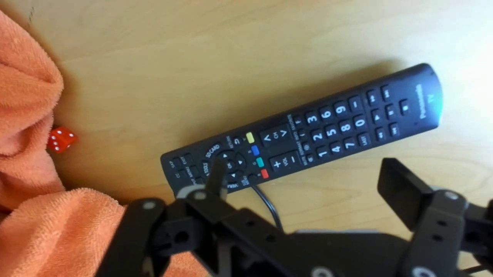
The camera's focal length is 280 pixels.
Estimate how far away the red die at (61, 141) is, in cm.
23.1
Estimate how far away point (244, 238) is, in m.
0.084
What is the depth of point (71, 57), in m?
0.227
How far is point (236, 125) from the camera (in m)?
0.241
